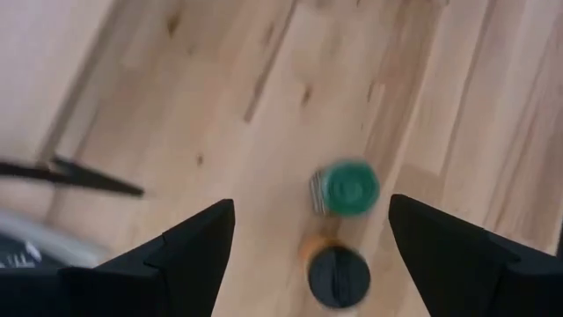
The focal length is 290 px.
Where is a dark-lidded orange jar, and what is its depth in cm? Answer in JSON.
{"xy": [339, 275], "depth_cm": 20.0}
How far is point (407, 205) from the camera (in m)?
0.096
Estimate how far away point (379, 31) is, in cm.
34.9
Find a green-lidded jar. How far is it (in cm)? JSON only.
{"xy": [346, 187], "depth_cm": 21.4}
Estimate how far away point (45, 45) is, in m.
0.350
